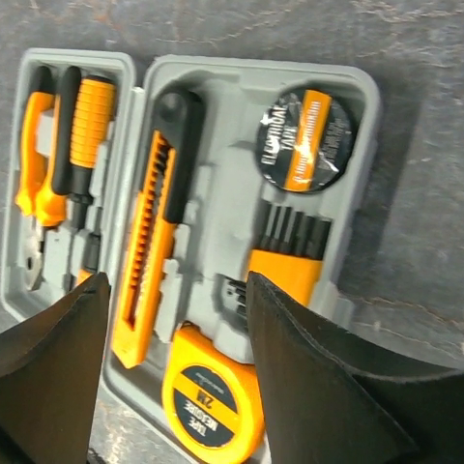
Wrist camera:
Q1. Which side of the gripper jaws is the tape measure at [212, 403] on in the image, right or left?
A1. Right

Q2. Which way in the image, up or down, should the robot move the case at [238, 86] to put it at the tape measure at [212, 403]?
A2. Down

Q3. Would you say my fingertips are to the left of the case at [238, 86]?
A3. Yes

